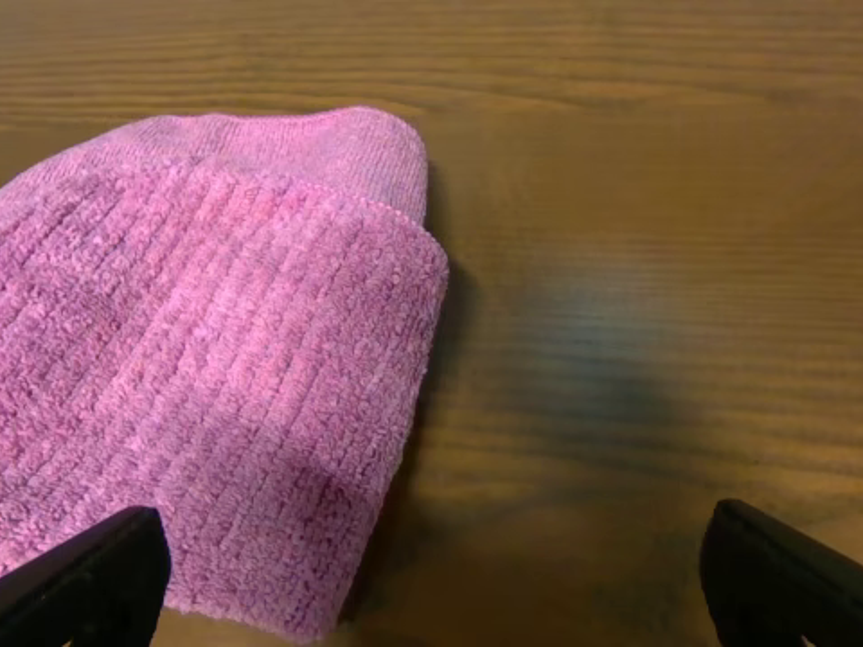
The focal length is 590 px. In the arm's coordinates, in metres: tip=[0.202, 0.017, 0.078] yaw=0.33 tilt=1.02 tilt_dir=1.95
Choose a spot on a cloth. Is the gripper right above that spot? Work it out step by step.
Cloth: at (151, 396)
Going straight down, the gripper lands at: (442, 602)
Error right in the image ≈ -0.075 m
Error up in the image ≈ 0.044 m
Image right, in the arm's axes = (cos(yaw), sin(yaw)) = (cos(0.33), sin(0.33)) = (0.946, 0.324)
Image up, in the arm's axes = (-sin(yaw), cos(yaw)) = (-0.324, 0.946)
Move = error right × image right + error up × image up = -0.075 × (0.946, 0.324) + 0.044 × (-0.324, 0.946) = (-0.085, 0.017) m
Target = tip + move = (0.202, 0.017) + (-0.085, 0.017) = (0.117, 0.034) m
Length of the move = √((-0.085)² + 0.017²) = 0.087 m
Lined up (within 0.02 m)? 0.087 ≥ 0.02, so no
